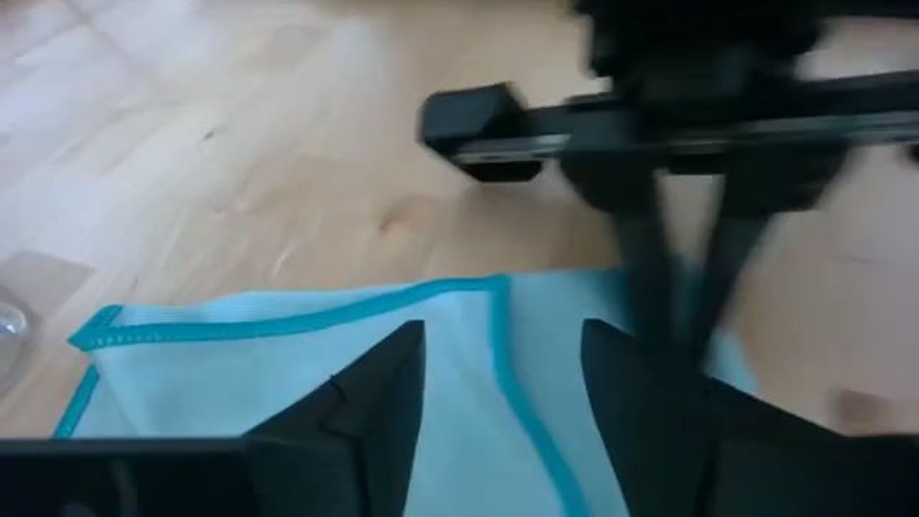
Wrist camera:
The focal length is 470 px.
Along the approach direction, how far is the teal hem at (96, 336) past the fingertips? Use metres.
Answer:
0.059m
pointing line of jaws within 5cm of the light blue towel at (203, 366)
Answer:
no
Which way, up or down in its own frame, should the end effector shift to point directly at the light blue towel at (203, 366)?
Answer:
down
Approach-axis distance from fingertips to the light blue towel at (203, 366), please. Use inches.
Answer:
1.9in
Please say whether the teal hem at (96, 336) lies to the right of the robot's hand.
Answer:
no
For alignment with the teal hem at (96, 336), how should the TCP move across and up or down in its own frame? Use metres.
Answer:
0.151m to the left and 0.031m down
